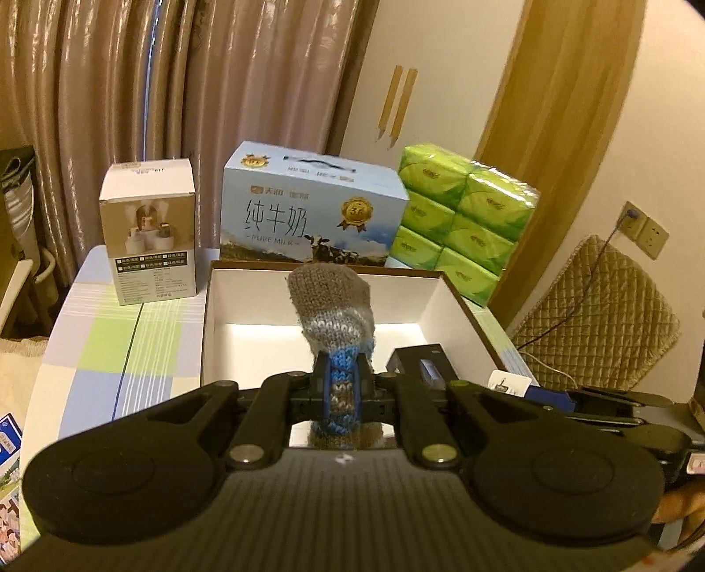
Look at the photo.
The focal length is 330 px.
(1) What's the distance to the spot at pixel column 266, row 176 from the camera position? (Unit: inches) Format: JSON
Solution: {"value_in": 17.1}
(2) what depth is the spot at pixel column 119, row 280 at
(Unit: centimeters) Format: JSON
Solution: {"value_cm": 40.1}
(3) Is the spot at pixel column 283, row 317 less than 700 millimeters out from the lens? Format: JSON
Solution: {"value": true}
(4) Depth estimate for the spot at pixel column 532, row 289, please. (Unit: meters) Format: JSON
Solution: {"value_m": 1.017}
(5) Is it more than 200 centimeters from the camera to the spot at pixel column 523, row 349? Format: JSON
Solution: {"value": false}
